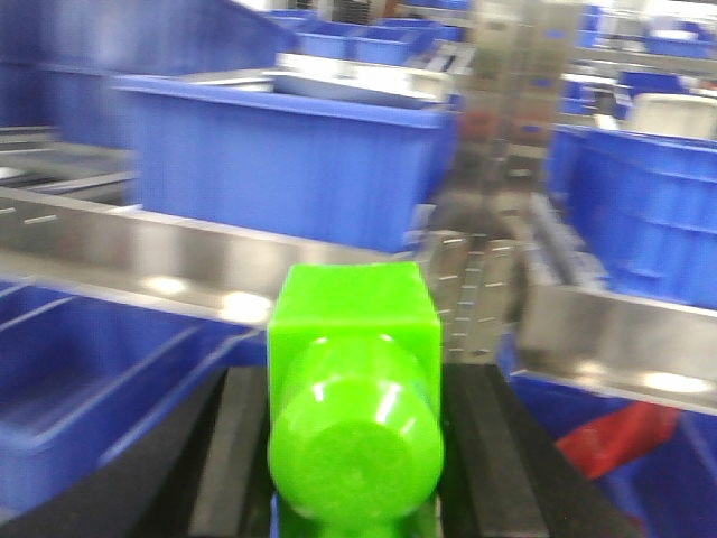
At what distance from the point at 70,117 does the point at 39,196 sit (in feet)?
1.432

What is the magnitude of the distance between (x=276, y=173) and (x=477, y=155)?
232mm

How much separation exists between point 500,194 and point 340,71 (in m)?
0.269

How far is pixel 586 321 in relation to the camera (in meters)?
0.588

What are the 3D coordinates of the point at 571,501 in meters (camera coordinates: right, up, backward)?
(0.031, -0.035, -0.076)

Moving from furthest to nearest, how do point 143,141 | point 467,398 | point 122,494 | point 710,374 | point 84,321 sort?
point 84,321 > point 143,141 > point 710,374 > point 467,398 > point 122,494

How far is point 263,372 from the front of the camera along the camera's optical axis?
0.360ft

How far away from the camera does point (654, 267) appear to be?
0.595 m

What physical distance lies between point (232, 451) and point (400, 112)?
1.732ft

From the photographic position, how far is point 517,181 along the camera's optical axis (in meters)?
0.627

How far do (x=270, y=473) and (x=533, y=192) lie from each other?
579 millimetres

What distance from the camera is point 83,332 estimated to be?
1.264 m

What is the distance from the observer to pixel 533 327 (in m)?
0.611

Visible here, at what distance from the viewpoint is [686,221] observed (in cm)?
57.3

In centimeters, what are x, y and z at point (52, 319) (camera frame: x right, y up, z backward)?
(-63.7, -16.0, -121.1)

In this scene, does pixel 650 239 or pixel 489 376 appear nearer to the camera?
pixel 489 376

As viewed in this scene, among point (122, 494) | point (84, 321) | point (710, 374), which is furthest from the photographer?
point (84, 321)

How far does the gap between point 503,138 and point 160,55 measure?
639 millimetres

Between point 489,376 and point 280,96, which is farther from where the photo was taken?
point 280,96

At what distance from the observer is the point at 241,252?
2.057 ft

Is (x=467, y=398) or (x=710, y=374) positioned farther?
(x=710, y=374)

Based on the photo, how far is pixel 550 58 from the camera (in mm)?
588

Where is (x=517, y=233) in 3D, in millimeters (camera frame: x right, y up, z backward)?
(198, 15, -636)
